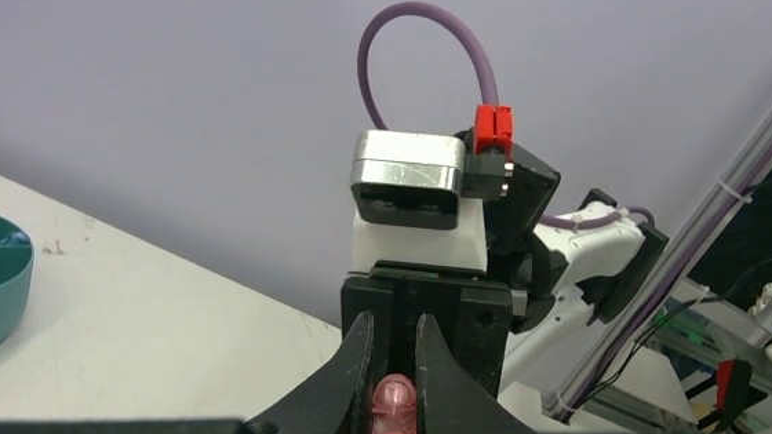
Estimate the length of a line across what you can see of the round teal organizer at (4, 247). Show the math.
True size ≈ 12.2 cm
Edges: (4, 219), (4, 338)
Size in pixels = 338 - 219 = 119 px
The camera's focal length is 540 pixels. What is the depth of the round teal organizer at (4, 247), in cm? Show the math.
Depth = focal length · true size / size in pixels = 540 · 12.2 / 119 = 55.4 cm
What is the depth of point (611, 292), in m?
0.551
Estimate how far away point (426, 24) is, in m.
0.643
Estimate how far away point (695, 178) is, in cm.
68.6
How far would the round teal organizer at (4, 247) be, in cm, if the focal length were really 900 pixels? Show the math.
Depth = focal length · true size / size in pixels = 900 · 12.2 / 119 = 92.3 cm
